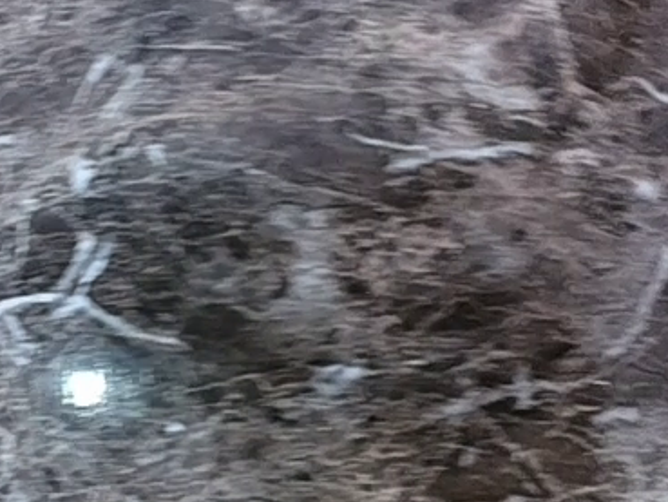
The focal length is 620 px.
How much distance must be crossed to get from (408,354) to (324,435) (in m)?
0.035

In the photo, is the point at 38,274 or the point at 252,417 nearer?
the point at 252,417

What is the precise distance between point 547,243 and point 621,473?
0.074 metres

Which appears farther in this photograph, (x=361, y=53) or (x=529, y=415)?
(x=361, y=53)

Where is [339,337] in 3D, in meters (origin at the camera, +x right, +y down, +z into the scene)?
(0.002, 0.027, 0.189)

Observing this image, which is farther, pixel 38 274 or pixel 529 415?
pixel 38 274

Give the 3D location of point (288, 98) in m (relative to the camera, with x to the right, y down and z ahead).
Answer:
(-0.015, -0.053, 0.210)

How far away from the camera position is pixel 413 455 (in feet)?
0.584

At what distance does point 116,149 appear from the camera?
0.216m

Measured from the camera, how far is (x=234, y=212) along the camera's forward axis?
20.3 centimetres

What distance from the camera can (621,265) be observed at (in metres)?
0.182

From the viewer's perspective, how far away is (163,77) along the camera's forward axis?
8.66 inches

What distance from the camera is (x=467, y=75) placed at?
20.3cm

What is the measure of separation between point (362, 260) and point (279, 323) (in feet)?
0.108

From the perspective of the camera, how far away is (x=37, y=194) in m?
0.217

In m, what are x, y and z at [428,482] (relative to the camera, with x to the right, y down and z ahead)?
(0.029, 0.068, 0.175)

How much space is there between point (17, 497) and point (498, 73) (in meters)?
0.227

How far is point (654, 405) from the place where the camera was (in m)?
0.171

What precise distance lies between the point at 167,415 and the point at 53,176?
0.334 feet

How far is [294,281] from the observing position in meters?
0.195

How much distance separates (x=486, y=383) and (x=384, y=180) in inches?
2.79
